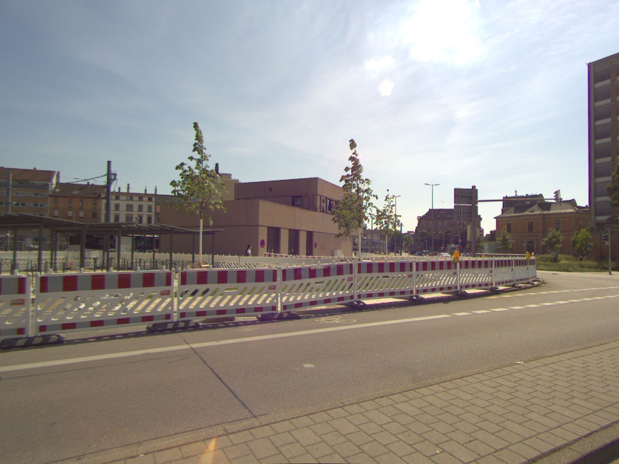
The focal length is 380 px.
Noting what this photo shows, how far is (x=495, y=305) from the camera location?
9.61 metres

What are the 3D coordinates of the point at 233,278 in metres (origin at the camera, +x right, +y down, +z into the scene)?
(-1.56, 0.93, 7.87)

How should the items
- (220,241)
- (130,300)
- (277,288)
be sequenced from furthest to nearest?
(220,241)
(277,288)
(130,300)

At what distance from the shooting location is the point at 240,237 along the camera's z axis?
26.0m

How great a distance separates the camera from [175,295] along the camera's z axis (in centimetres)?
1161

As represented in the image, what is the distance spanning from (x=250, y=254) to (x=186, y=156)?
9.29 metres

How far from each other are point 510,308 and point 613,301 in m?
3.65

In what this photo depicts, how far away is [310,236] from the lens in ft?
108

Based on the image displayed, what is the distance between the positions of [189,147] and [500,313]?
36.1 feet

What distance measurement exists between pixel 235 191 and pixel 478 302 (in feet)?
100.0

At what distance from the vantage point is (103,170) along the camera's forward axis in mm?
26293

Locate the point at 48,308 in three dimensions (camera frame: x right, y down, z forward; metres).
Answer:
(-5.91, 1.65, 8.72)

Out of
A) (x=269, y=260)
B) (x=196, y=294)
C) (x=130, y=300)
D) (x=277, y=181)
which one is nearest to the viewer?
(x=130, y=300)

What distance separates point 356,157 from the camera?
53.3 feet

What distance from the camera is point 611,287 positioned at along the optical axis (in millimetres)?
13936

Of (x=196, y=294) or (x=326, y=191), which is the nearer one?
(x=196, y=294)

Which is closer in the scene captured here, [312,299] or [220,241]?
[312,299]

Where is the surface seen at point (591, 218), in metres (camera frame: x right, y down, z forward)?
(55.21, -2.52, 73.33)

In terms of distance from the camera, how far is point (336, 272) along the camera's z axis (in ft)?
30.3

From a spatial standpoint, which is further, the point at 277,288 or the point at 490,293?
the point at 277,288

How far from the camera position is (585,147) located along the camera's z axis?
245 ft

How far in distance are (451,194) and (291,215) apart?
12191 mm

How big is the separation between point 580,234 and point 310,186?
5044cm
